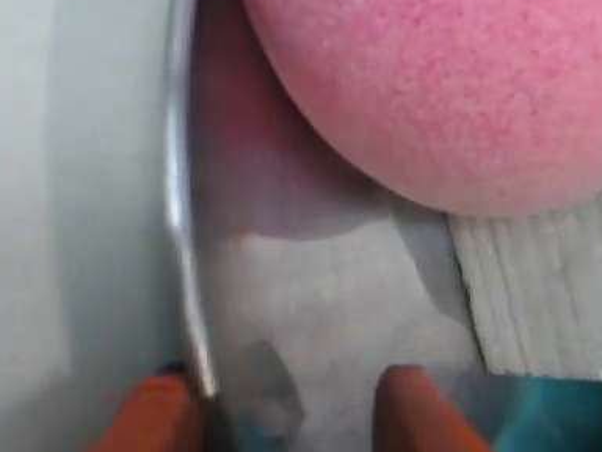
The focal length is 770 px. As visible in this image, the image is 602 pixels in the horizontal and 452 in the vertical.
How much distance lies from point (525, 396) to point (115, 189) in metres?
0.098

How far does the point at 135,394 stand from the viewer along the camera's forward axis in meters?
0.103

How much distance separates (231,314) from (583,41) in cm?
6.1

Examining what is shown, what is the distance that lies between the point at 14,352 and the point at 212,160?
0.039 m

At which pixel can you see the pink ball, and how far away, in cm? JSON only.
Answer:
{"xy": [493, 32], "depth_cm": 9.4}

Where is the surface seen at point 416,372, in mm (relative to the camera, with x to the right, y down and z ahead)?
(17, 21, 114)

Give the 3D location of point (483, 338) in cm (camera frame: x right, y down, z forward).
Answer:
(3.7, 2.3, 15.6)

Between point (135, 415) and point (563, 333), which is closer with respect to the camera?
point (135, 415)

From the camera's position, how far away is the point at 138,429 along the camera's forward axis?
9.3cm

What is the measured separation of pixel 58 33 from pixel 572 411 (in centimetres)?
13.1

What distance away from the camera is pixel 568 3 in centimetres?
9.1

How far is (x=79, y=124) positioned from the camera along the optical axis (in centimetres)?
11.2

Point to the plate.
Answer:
(304, 283)

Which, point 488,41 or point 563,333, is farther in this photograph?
point 563,333

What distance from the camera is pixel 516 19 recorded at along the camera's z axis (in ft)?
0.304

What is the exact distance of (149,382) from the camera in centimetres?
10.7

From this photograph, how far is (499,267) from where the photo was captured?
151 mm

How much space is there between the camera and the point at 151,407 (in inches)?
3.89
